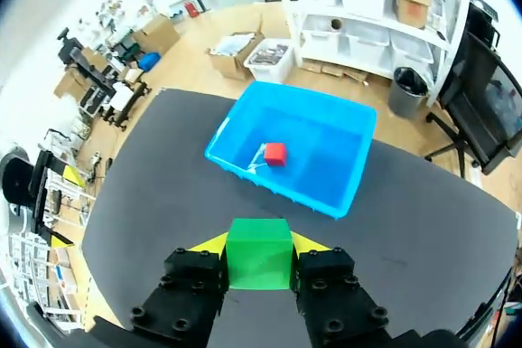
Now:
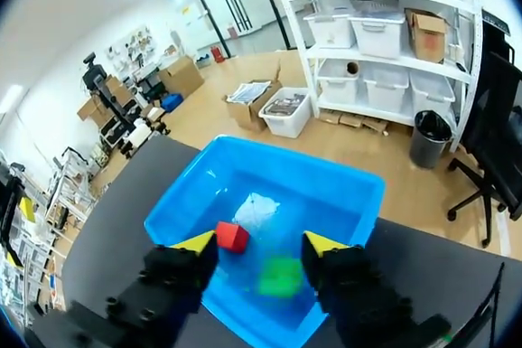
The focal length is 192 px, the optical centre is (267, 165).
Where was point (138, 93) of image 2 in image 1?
[113, 58]
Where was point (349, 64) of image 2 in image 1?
[333, 21]
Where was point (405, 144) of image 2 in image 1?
[384, 94]
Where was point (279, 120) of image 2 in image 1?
[265, 69]
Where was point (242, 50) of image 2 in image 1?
[217, 3]
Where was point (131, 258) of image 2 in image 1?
[172, 199]
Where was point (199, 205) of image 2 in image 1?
[238, 137]
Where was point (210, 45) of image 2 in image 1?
[183, 1]
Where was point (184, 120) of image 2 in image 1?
[165, 77]
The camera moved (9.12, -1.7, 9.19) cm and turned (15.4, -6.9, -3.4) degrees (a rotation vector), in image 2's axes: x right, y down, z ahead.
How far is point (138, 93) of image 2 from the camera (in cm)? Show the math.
In image 1: (113, 58)
Lens distortion: too large to triangulate
Depth by eye: about 278.3 cm
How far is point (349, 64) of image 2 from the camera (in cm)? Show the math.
In image 1: (333, 21)
Lens distortion: too large to triangulate
Depth by eye: about 93.2 cm
